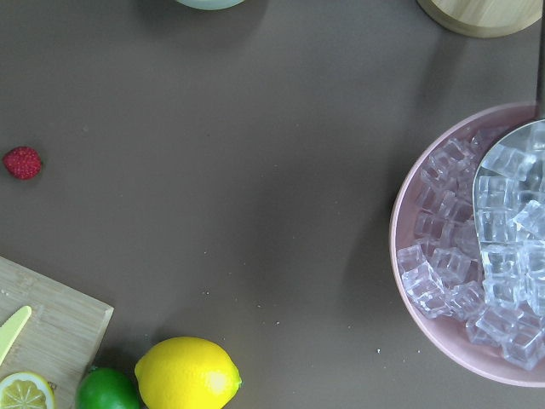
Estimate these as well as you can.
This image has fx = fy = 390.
1. Estimate the camera's range to the point at column 456, row 58. Reply in plain English.
About 0.372 m from the camera.
2. Estimate the camera's range to the point at column 324, row 262. Reply in plain English.
About 0.376 m from the camera.
3. Estimate the camera's range to the point at column 232, row 319. Reply in plain English.
About 0.380 m from the camera.
4. Estimate the camera's range to the point at column 106, row 153. Reply in plain English.
About 0.390 m from the camera.
